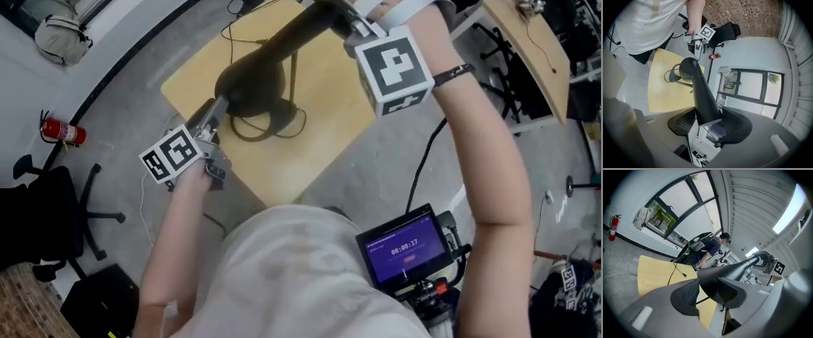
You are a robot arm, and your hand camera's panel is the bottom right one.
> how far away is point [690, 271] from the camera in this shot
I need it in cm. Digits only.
58
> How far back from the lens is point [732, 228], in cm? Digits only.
238
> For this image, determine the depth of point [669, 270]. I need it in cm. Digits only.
33
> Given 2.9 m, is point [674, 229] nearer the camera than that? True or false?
true
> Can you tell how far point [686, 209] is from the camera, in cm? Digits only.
102
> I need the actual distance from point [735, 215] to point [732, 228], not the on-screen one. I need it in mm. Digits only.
857
